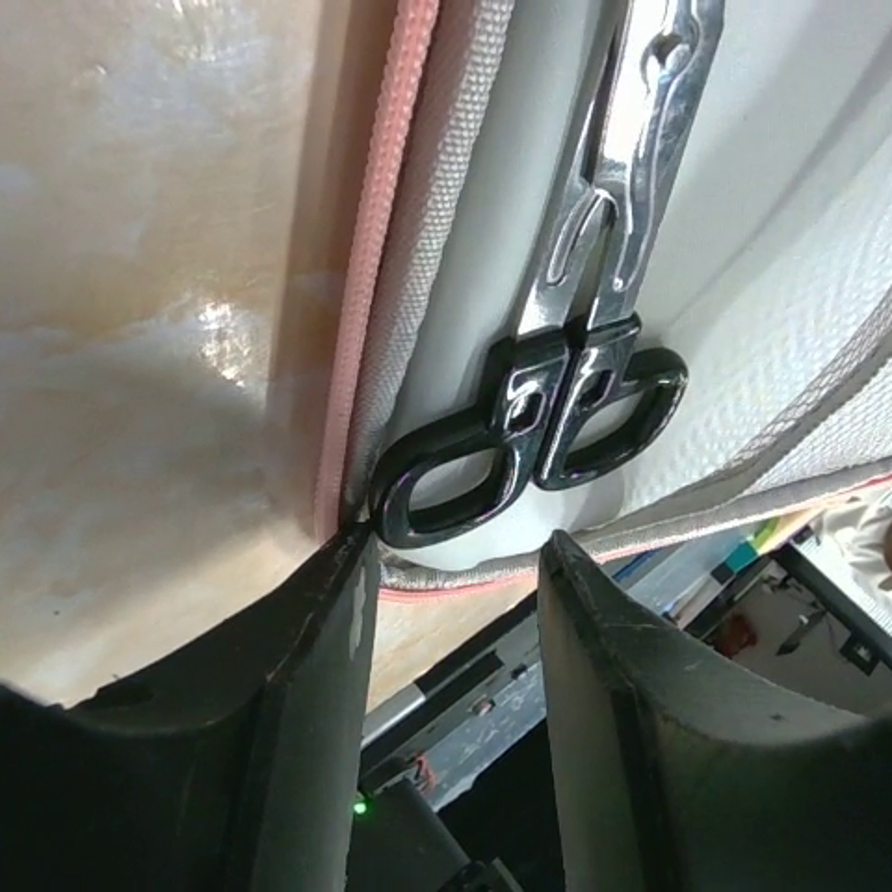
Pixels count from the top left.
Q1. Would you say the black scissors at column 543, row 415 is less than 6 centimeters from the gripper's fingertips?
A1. Yes

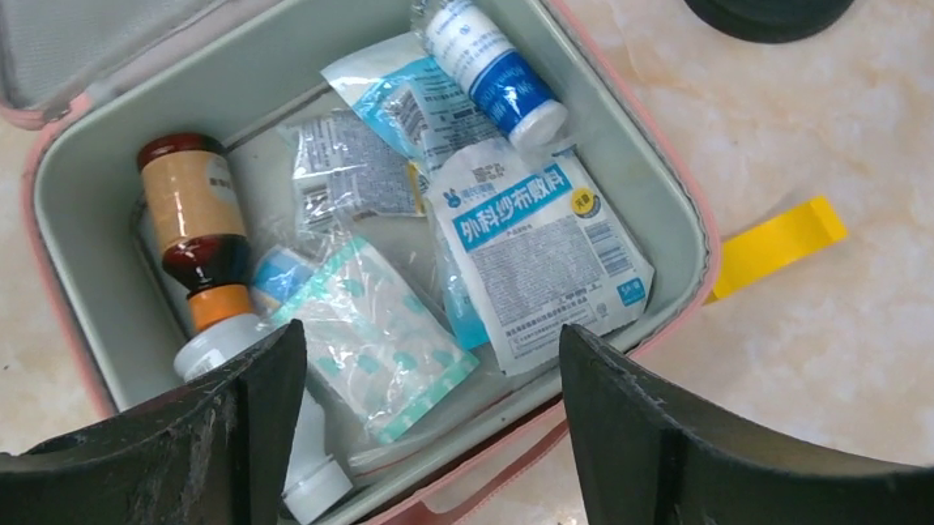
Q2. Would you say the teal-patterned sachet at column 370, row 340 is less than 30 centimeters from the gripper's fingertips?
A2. Yes

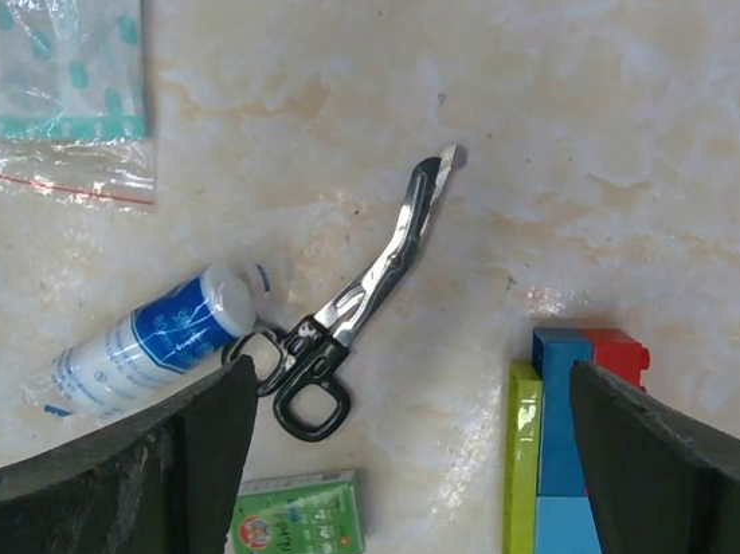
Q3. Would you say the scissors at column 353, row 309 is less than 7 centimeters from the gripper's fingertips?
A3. No

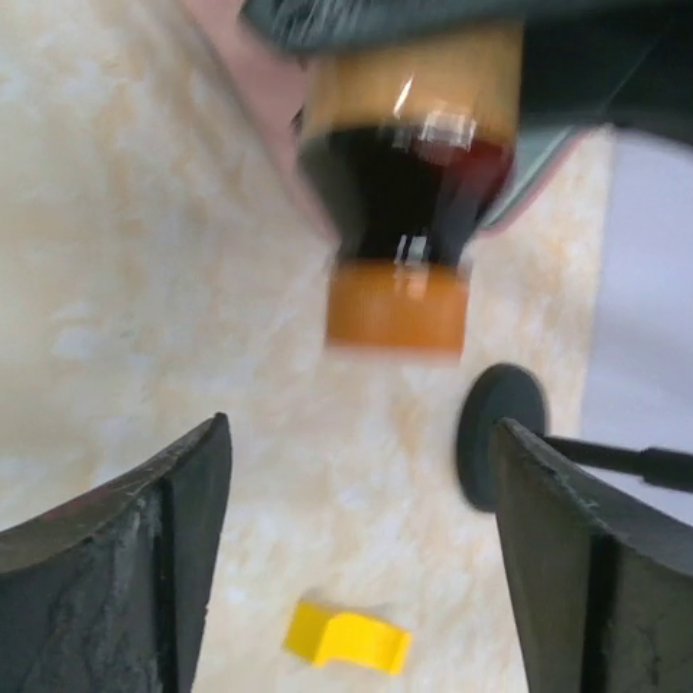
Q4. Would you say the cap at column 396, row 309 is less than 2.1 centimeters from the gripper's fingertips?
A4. No

